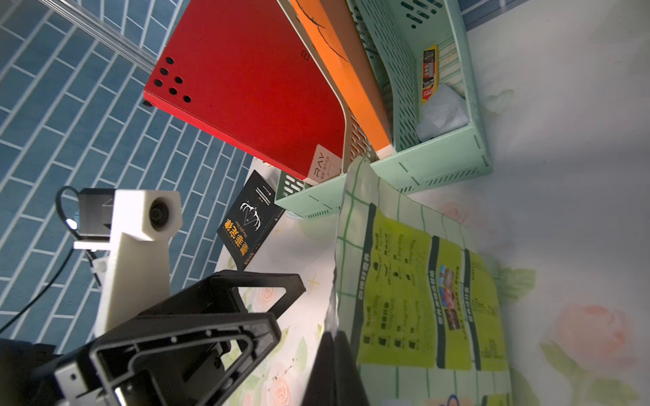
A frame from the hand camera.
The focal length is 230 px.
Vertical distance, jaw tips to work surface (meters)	0.220
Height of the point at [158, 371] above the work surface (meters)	0.255
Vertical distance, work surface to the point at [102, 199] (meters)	0.303
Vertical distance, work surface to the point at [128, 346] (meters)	0.270
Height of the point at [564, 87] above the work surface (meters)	0.000
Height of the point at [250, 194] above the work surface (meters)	0.047
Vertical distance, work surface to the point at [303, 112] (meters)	0.142
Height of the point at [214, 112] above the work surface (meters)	0.248
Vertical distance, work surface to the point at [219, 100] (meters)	0.249
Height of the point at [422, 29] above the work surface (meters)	0.051
